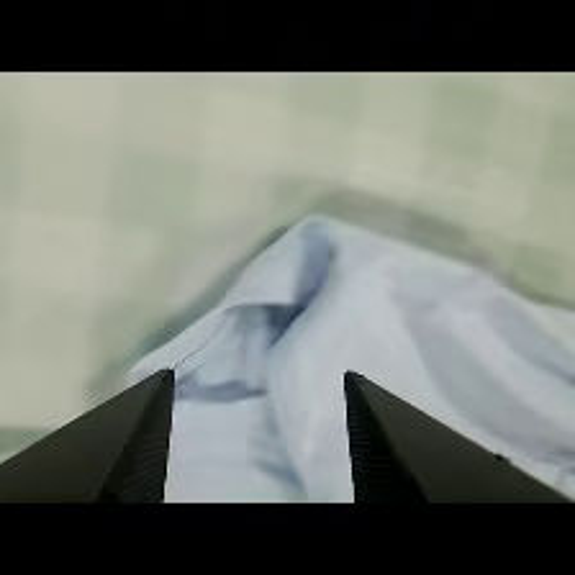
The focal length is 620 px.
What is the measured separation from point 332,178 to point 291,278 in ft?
0.187

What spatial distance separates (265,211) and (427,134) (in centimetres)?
9.9

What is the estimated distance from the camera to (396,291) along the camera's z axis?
0.355 m

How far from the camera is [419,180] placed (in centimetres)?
33.9

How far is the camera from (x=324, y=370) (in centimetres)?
35.6

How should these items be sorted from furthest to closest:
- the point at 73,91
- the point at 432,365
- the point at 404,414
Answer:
the point at 432,365, the point at 73,91, the point at 404,414

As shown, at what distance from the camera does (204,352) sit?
12.88 inches

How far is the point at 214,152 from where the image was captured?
29.9 cm

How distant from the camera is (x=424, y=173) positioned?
0.339 m

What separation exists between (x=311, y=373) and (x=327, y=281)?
55 mm

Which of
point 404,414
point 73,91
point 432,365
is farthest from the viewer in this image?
point 432,365

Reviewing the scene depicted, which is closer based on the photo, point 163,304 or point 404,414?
point 404,414

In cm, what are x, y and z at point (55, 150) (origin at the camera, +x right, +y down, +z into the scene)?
(-9.5, -6.6, 27.5)

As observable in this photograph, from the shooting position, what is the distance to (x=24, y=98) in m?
0.266

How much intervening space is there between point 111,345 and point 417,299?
175mm

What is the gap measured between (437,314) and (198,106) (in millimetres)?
184

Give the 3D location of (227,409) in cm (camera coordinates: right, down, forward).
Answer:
(-2.3, 6.3, 34.4)

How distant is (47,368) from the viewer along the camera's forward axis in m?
0.303

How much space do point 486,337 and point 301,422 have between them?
5.03 inches

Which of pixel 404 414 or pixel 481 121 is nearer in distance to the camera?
pixel 404 414

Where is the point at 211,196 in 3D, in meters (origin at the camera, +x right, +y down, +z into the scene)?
(-0.028, -0.050, 0.304)

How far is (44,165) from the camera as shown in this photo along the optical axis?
276mm

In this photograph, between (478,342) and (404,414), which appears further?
(478,342)
